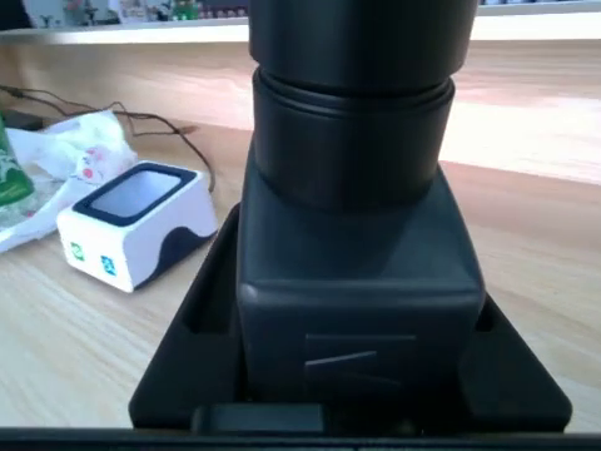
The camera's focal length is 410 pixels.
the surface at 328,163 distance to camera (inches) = 3
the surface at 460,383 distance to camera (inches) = 3
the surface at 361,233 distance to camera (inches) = 3
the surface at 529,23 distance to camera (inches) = 14
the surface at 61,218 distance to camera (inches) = 13
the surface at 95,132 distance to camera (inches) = 23
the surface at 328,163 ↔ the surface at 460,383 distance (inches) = 2
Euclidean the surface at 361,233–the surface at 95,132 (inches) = 24
